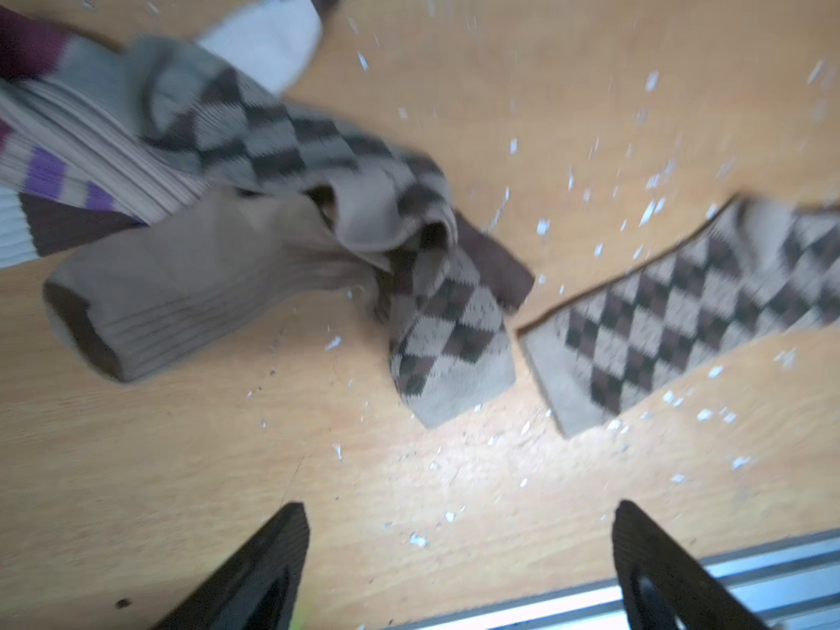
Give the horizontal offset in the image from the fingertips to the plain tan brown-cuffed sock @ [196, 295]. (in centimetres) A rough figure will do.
Roughly 16 centimetres to the left for the plain tan brown-cuffed sock @ [196, 295].

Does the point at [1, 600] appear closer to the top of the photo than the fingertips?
No.

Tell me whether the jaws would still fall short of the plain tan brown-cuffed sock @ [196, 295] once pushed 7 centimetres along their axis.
Yes

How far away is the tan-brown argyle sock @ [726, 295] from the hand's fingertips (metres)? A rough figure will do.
Something like 0.26 metres.

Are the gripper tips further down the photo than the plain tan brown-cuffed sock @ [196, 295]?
Yes.

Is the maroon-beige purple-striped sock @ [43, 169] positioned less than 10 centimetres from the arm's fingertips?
No

